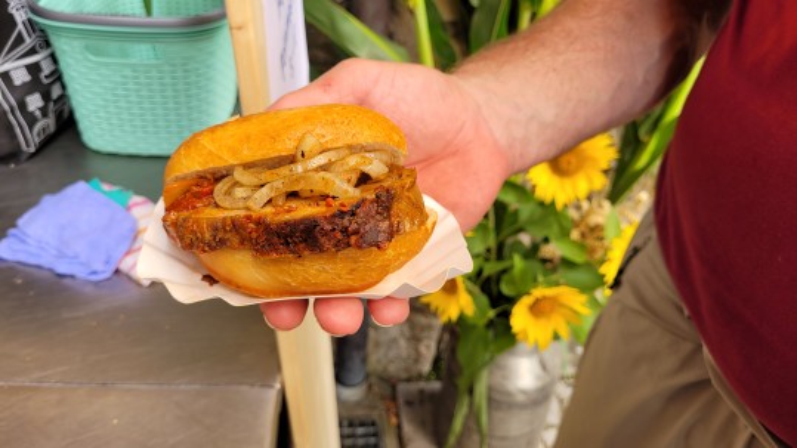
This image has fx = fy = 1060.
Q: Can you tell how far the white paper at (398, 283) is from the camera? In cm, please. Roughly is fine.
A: 48 cm
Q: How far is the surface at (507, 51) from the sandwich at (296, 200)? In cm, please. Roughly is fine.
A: 18 cm
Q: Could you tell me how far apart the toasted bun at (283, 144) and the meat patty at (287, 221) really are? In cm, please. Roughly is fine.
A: 4 cm
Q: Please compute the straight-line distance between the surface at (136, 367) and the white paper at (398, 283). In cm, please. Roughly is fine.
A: 13 cm
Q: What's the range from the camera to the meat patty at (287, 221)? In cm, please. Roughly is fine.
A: 43 cm
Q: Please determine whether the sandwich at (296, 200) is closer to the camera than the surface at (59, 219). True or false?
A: True
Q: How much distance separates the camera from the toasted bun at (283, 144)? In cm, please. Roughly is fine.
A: 45 cm
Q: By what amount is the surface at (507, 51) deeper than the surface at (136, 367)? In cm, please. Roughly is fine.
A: 9 cm
